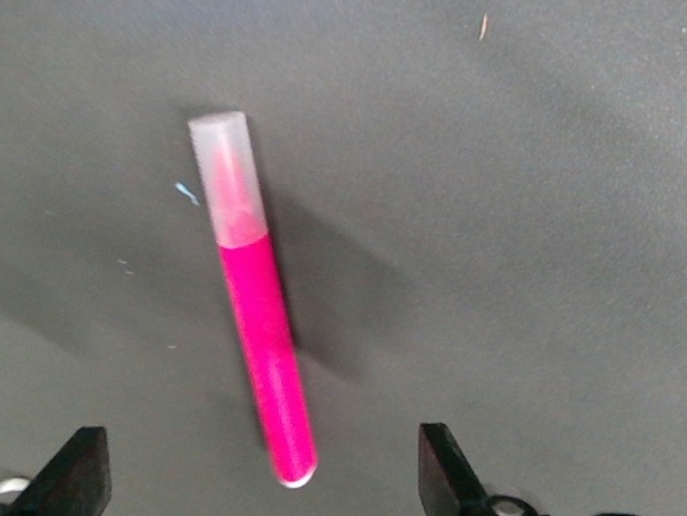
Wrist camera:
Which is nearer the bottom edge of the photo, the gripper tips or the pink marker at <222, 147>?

the gripper tips

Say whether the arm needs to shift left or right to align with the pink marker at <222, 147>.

left

